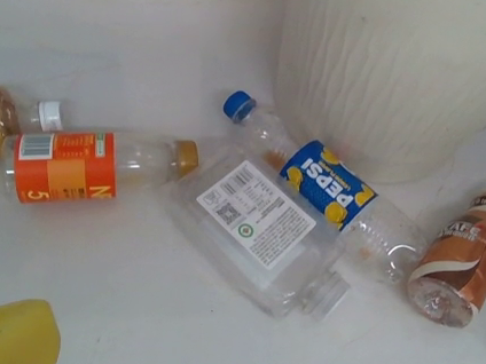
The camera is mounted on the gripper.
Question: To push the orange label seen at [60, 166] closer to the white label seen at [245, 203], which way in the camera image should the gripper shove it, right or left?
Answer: right

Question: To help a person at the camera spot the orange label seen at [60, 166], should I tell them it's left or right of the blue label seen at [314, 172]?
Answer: left

